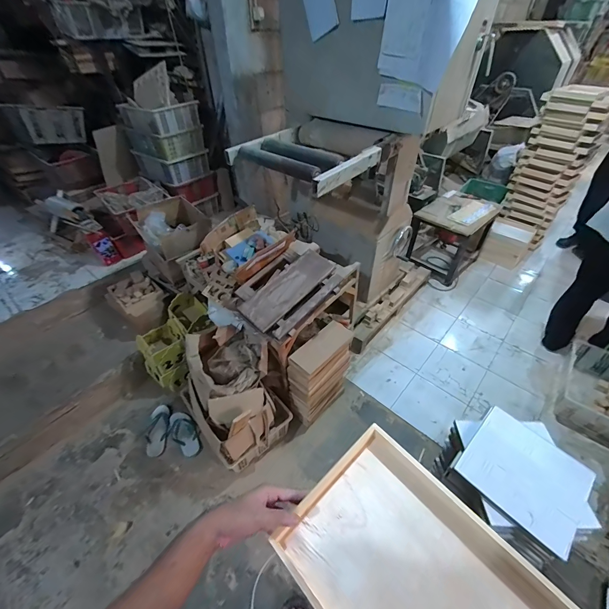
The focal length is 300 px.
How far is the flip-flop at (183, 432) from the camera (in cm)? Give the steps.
Edges: (177, 412), (189, 457)
Actual size ≈ 23.0 cm
Size in the image = √((189 − 177)² + (457 − 412)²) = 47 px
Depth = focal length × actual size ÷ size in the image = 300 × 23.0 ÷ 47 = 146.8 cm
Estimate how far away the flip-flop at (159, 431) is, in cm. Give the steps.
Edges: (163, 404), (152, 457)
Actual size ≈ 26.8 cm
Size in the image = √((163 − 152)² + (457 − 404)²) = 54 px
Depth = focal length × actual size ÷ size in the image = 300 × 26.8 ÷ 54 = 148.9 cm
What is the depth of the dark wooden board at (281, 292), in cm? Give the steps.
Edges: (251, 324), (329, 260)
Actual size ≈ 40.0 cm
Size in the image = √((329 − 251)² + (324 − 260)²) = 101 px
Depth = focal length × actual size ÷ size in the image = 300 × 40.0 ÷ 101 = 118.8 cm
